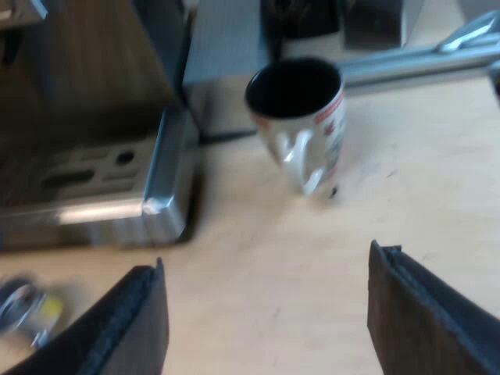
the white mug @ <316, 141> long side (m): 0.113
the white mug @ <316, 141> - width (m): 0.075
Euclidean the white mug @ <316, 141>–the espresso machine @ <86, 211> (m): 0.211
